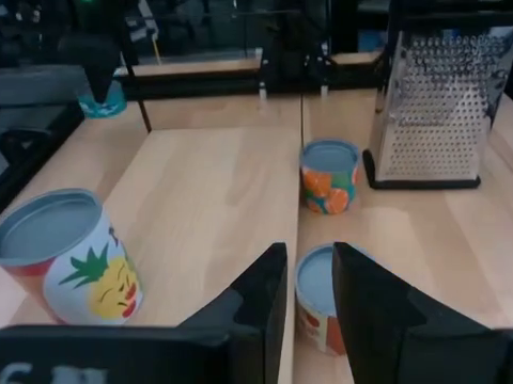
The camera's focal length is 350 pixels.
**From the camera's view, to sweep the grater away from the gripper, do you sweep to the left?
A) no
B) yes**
A)

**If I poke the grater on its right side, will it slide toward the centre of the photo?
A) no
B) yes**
B)

